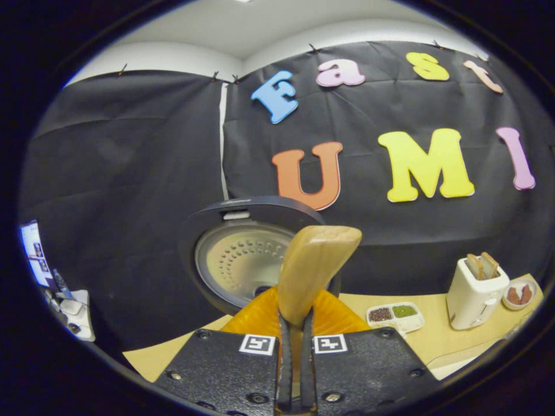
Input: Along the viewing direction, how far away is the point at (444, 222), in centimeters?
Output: The range from the camera to the point at (444, 222) is 45.0 centimeters.
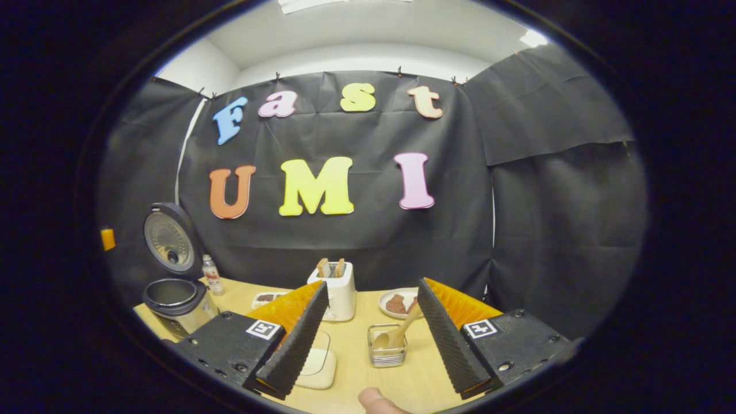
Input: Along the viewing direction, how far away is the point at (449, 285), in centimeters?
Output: The range from the camera to the point at (449, 285) is 82.9 centimeters.
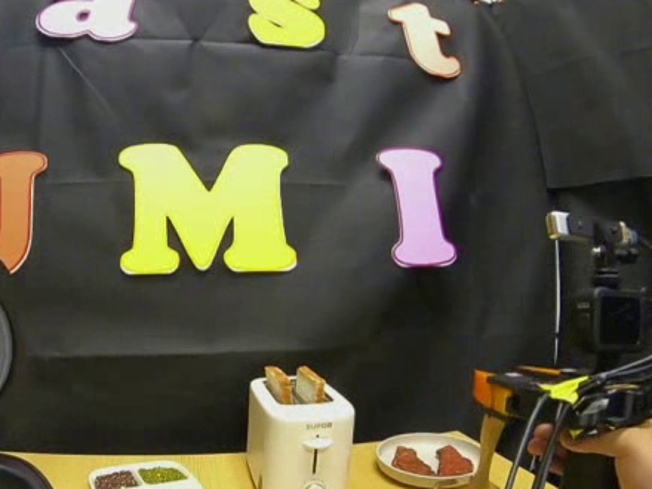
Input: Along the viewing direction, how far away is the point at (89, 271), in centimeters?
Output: The range from the camera to the point at (89, 271) is 76.4 centimeters.
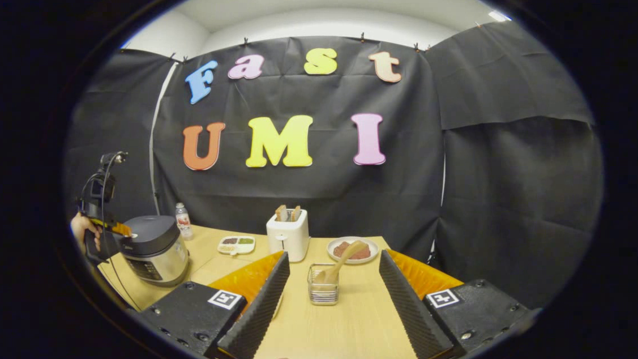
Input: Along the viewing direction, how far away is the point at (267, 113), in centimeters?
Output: The range from the camera to the point at (267, 113) is 90.2 centimeters.
